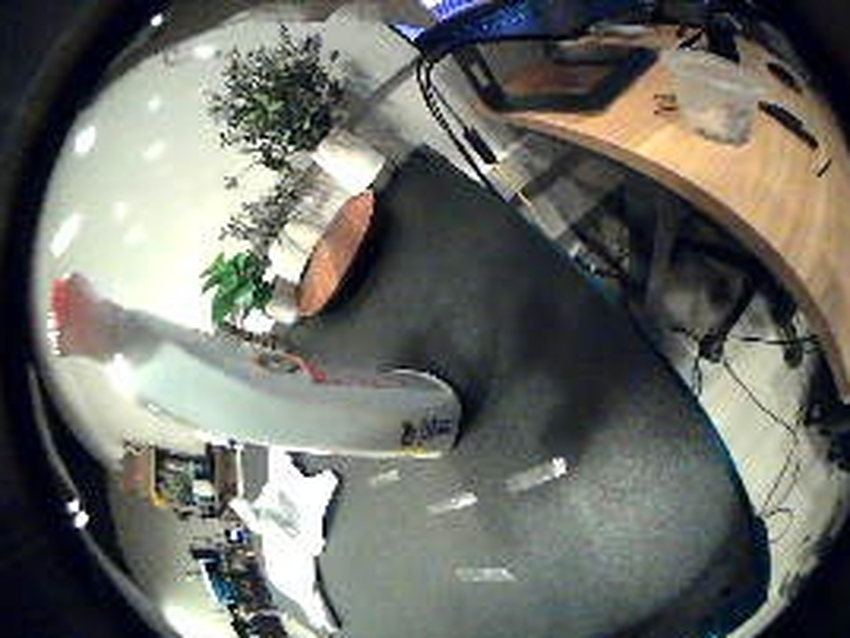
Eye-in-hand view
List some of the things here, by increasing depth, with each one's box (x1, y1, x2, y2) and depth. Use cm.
brown round lid: [297, 190, 376, 316], 36.4 cm
white plant pot: [313, 129, 386, 196], 36.8 cm
white plant pot: [265, 278, 297, 325], 41.5 cm
white plant pot: [278, 218, 329, 256], 45.7 cm
white plant pot: [269, 234, 313, 284], 48.5 cm
white plant pot: [294, 171, 351, 231], 50.6 cm

